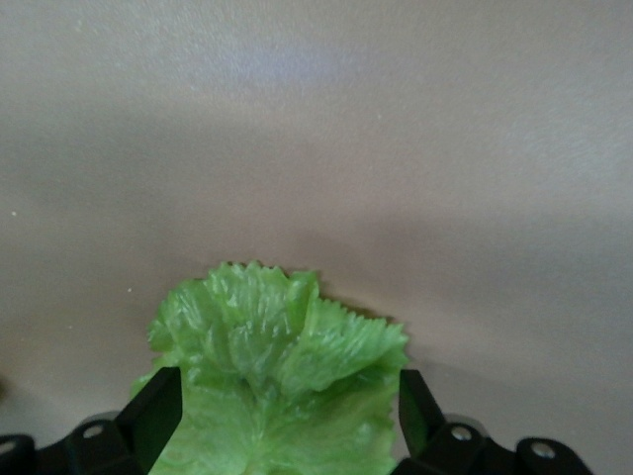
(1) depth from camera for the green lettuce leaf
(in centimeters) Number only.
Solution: 16
